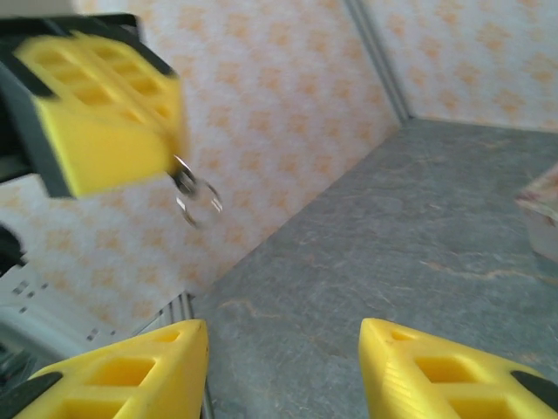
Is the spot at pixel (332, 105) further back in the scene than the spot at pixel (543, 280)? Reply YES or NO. YES
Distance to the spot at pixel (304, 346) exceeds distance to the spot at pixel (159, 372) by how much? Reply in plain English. The spot at pixel (304, 346) is farther from the camera than the spot at pixel (159, 372) by 447 millimeters.
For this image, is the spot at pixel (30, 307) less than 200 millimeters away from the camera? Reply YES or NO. NO
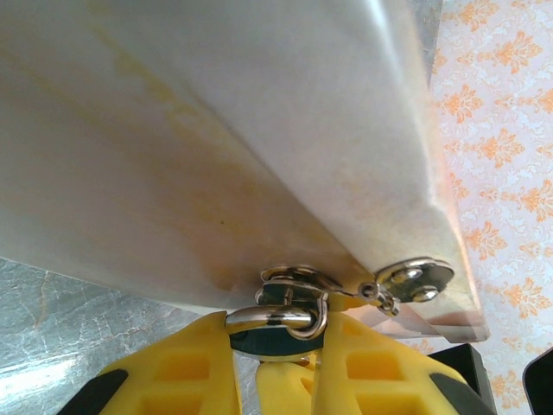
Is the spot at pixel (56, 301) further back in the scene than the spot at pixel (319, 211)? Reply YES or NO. YES
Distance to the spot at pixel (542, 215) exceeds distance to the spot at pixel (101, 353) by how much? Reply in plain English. The spot at pixel (542, 215) is farther from the camera than the spot at pixel (101, 353) by 316 millimeters.
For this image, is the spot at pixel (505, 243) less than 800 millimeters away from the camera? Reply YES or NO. YES
